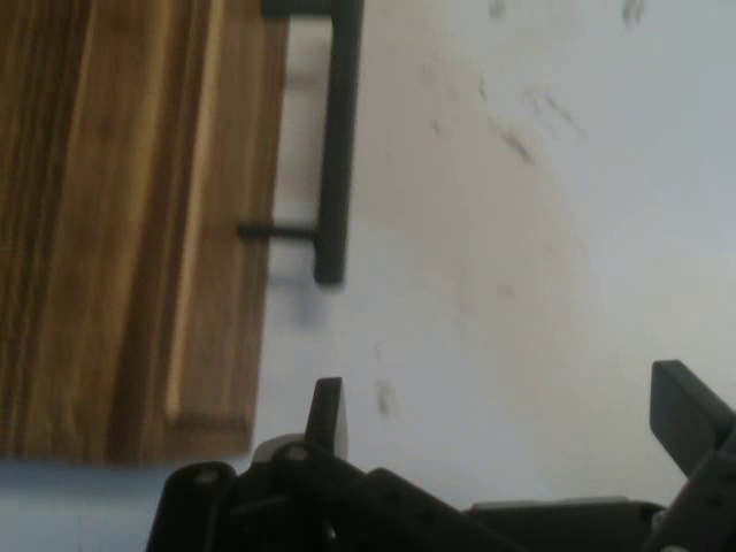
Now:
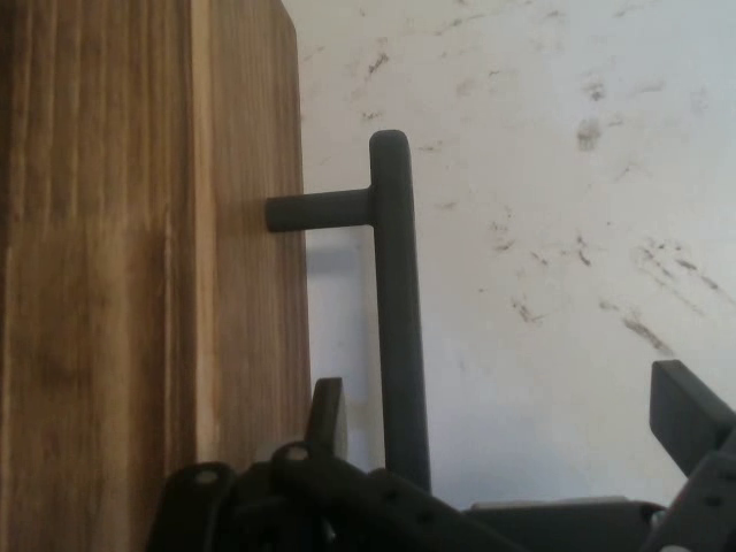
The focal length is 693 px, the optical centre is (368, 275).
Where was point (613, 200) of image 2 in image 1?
[509, 55]
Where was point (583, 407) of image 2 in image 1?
[467, 192]
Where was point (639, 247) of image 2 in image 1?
[522, 88]
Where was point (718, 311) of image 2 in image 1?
[569, 134]
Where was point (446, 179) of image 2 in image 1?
[395, 31]
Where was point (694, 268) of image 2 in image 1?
[557, 105]
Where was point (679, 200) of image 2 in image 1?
[554, 59]
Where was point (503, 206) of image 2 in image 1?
[432, 52]
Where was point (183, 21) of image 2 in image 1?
out of view
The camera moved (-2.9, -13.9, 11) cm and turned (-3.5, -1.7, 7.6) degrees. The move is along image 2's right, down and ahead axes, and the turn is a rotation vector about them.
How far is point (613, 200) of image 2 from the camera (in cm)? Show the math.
In image 1: (509, 55)
Lens distortion: small
Corrected for the turn = (509, 55) rotated by (3.5, 1.7, -7.6) degrees = (500, -13)
Parallax in y = -13 - 200 = -213 px
Pixels from centre = -13 - 275 = -288 px
Depth = (focal length · move down - pixels from centre · move ahead) / parallax = (693 · (-13.9) - (-288) · 11) / (-213) = (-9632.7 - (-3168)) / (-213) = -6464.7 / (-213) = 30.4 cm
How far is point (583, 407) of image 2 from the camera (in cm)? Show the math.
In image 1: (467, 192)
Lens distortion: small
Corrected for the turn = (467, 192) rotated by (3.5, 1.7, -7.6) degrees = (474, 134)
Parallax in y = 134 - 407 = -273 px
Pixels from centre = 134 - 275 = -141 px
Depth = (focal length · move down - pixels from centre · move ahead) / parallax = (693 · (-13.9) - (-141) · 11) / (-273) = (-9632.7 - (-1551)) / (-273) = -8081.7 / (-273) = 29.6 cm
